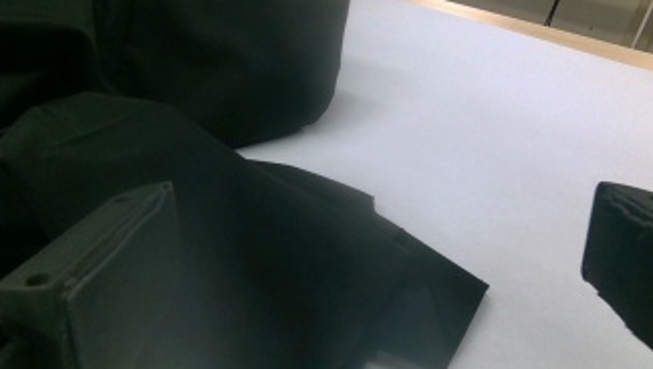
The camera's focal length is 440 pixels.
Of the spot at pixel (502, 117) and the spot at pixel (47, 19), nearest the camera position is the spot at pixel (47, 19).
Of the spot at pixel (23, 353) and the spot at pixel (15, 178), nearest the camera position is the spot at pixel (23, 353).
Of the spot at pixel (488, 323) and the spot at pixel (150, 265), nearest the camera position is the spot at pixel (150, 265).
The spot at pixel (196, 170) lies at roughly 0.17m from the camera.
The spot at pixel (488, 323) and the spot at pixel (502, 117) sit about 0.15m from each other.
